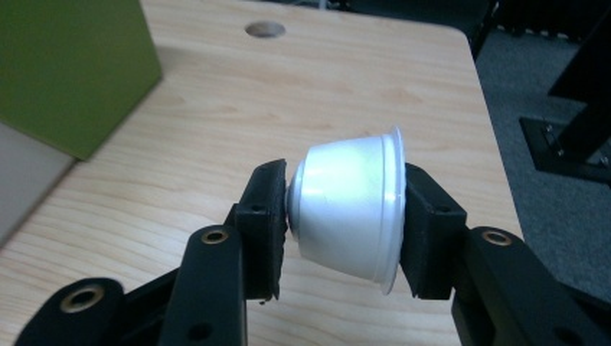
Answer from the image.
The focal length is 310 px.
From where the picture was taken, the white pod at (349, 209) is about 3.3 inches away.
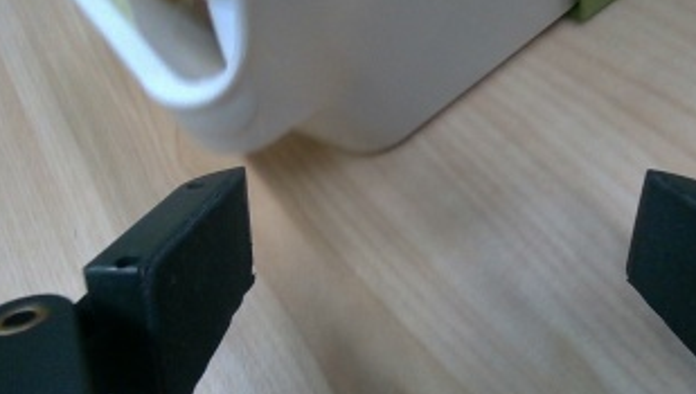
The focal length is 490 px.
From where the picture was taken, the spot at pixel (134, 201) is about 6.2 inches away.
